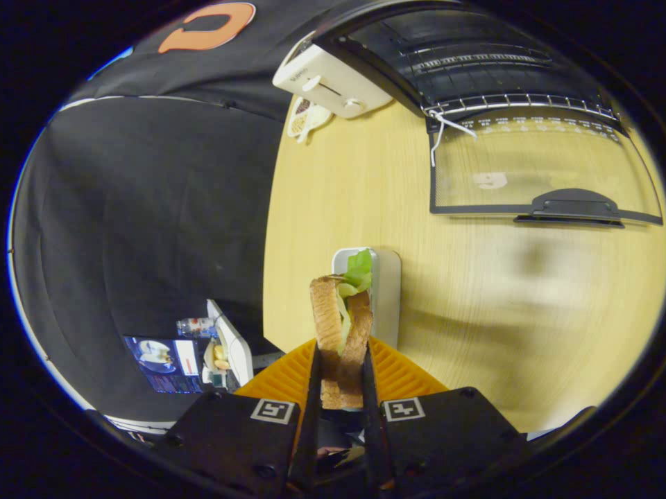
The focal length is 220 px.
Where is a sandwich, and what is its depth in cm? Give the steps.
Pixel: (340, 338)
Endpoints: (315, 329), (371, 328)
Span in the image = √((371 - 315)² + (329 - 328)²) = 56 px
Actual span ≈ 3.3 cm
Distance from the camera = focal length · actual span / span in the image = 220 · 3.3 / 56 = 13.0 cm
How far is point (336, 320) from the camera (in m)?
0.13
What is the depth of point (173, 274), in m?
0.81
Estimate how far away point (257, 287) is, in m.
1.11
